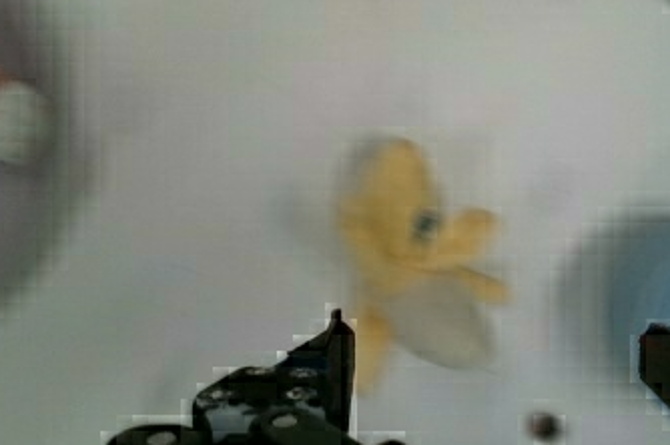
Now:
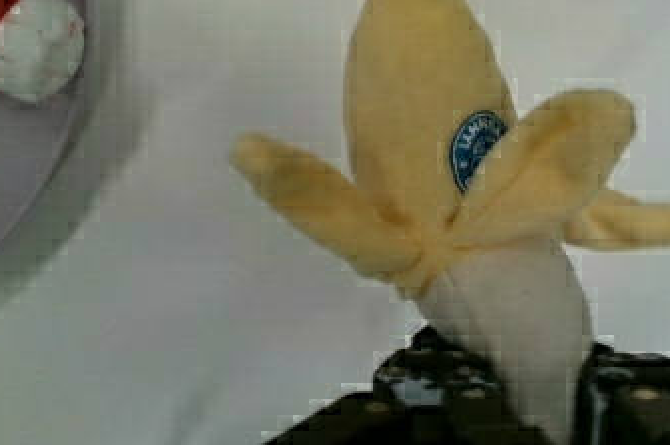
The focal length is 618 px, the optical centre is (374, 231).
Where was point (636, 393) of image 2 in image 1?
on the gripper
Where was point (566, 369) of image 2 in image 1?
moved
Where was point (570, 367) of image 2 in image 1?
moved
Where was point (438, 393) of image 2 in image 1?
on the gripper
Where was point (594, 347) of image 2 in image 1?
on the gripper
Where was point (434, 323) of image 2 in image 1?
on the gripper
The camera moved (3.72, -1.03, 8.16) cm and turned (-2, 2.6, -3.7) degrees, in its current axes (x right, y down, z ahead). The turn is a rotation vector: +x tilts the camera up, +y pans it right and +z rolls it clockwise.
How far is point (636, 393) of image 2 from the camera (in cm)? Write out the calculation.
Match in image 1: it moves with the camera, so can't triangulate
Estimated depth ≈ 11.9 cm
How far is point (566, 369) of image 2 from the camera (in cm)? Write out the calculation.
Match in image 1: it moved, so can't triangulate
Estimated depth ≈ 13.2 cm
